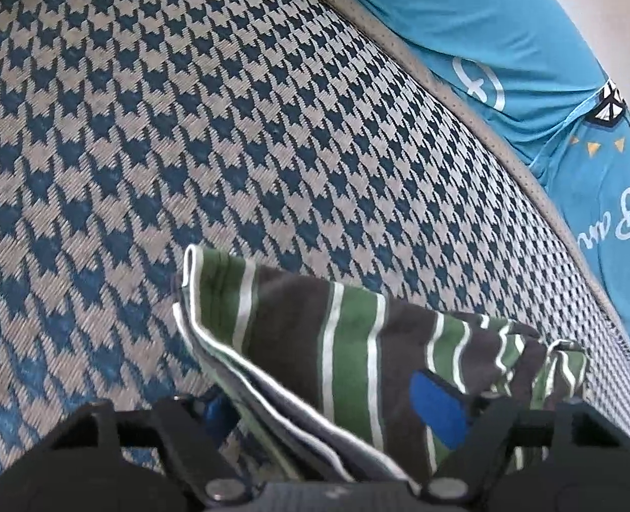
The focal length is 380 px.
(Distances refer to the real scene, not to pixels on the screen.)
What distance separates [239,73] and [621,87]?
49.8 centimetres

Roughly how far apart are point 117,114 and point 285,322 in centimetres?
13.6

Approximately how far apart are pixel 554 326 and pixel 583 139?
23.4 centimetres

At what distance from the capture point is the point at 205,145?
190 mm

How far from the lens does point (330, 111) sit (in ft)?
0.82

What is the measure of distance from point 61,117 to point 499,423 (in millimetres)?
215

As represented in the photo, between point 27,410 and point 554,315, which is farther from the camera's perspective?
point 554,315

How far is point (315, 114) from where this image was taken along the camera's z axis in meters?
0.24

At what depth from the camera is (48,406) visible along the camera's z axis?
10.9cm

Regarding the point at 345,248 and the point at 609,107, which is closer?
the point at 345,248

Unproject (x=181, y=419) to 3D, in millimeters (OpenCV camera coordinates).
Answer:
(-32, 38, 80)

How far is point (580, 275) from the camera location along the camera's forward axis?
0.46m

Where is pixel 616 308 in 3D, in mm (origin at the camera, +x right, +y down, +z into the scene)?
(528, 79, 508)

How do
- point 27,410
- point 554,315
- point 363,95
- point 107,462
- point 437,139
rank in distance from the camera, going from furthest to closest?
point 554,315 → point 437,139 → point 363,95 → point 27,410 → point 107,462

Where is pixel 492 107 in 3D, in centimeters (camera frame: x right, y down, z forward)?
(19.7, -17.4, 37.4)

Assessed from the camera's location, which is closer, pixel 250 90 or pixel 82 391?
pixel 82 391

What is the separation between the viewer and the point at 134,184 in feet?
0.53

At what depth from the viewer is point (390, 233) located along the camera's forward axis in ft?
0.81

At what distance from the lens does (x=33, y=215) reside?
0.13 metres

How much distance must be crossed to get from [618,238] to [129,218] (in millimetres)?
602

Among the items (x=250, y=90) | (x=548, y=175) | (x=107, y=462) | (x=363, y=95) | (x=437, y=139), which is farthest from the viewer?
(x=548, y=175)

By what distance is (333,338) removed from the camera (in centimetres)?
17.1

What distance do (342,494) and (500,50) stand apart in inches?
16.69
